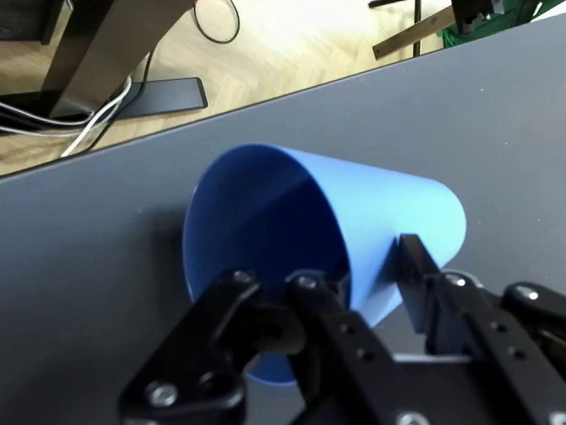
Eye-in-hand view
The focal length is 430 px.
1. Is it the spot at pixel (0, 220) or the spot at pixel (305, 77) that's farther from the camera?
The spot at pixel (305, 77).
2. Is it the blue cup at (381, 195) or the spot at pixel (313, 116) that's farther from the camera?
The spot at pixel (313, 116).
3. Is it the spot at pixel (307, 302) or the spot at pixel (133, 21) that's farther from the camera?
The spot at pixel (133, 21).
4. Is it the spot at pixel (306, 29) or the spot at pixel (409, 237) that's farther from the camera?
The spot at pixel (306, 29).
